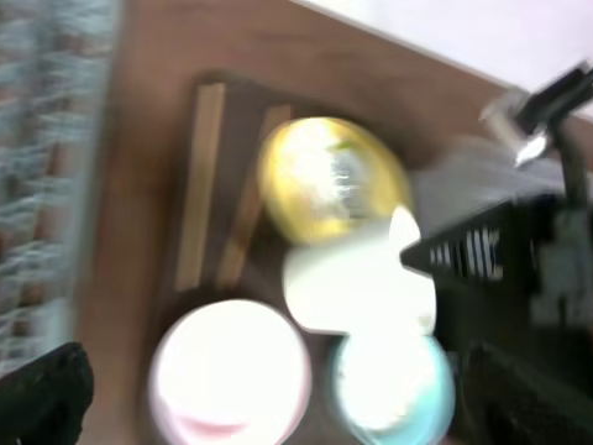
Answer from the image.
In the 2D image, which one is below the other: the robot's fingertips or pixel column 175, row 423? pixel column 175, row 423
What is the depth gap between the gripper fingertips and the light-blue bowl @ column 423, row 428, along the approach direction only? 185 mm
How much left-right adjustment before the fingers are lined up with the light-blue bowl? 143 mm right
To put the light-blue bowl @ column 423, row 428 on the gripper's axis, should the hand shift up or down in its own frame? down
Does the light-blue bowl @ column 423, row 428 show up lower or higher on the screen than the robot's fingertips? lower
